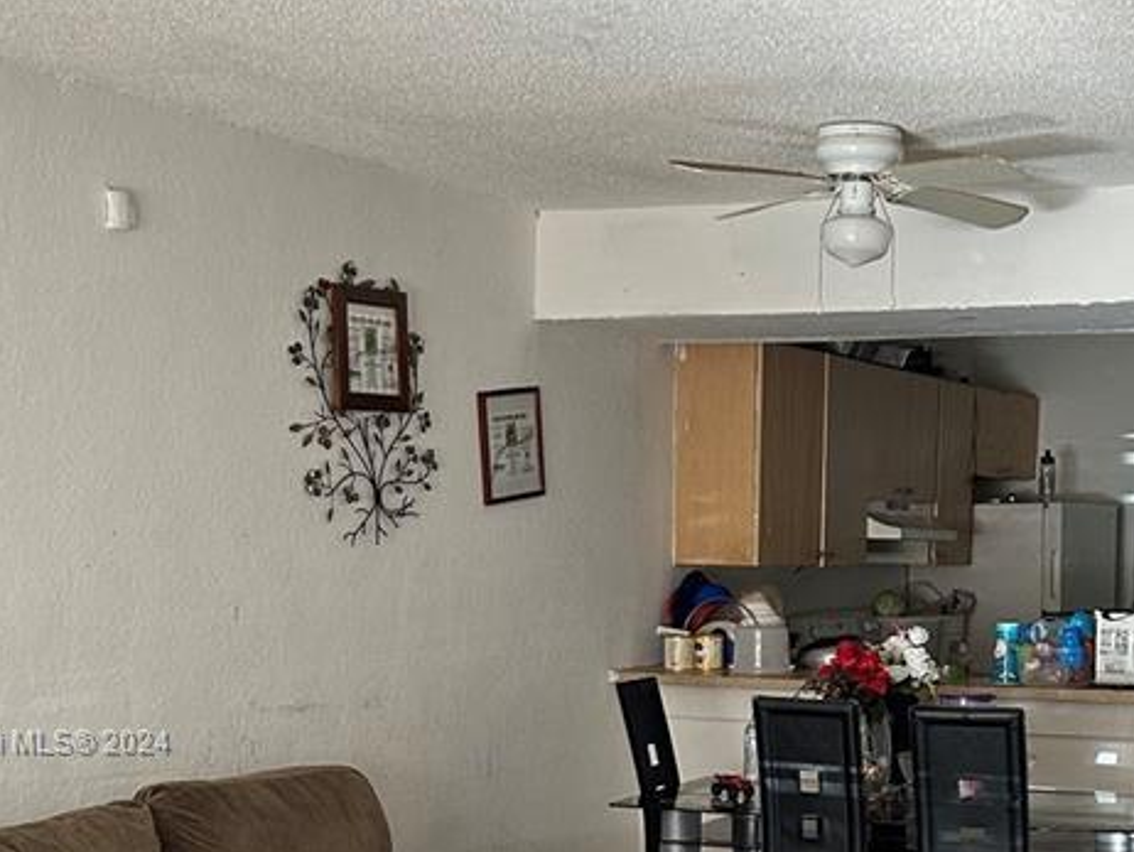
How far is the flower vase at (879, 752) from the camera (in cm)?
609.0
